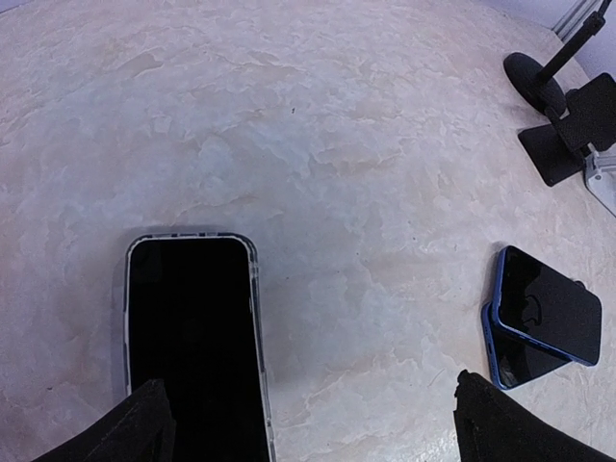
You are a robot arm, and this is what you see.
Need depth of the surface at x=208, y=212 from the camera. In cm, please. Format: JSON
=> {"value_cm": 21.6}
Identify the one closer to the camera: the surface at x=393, y=347 or the surface at x=331, y=47. Format: JSON
=> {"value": "surface at x=393, y=347"}
Quick sanity check: the surface at x=574, y=213 more than 70 cm out from the camera? Format: JSON
=> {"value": false}
camera to the surface at x=319, y=33 distance pls
In cm, please. Format: JSON
=> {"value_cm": 30.8}
Between the surface at x=319, y=33 and the surface at x=393, y=347, what's the distance, in cm? Format: JSON
=> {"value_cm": 29.9}
Give the depth of the surface at x=52, y=66 relative to the camera. In cm, please. Format: JSON
=> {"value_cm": 23.3}
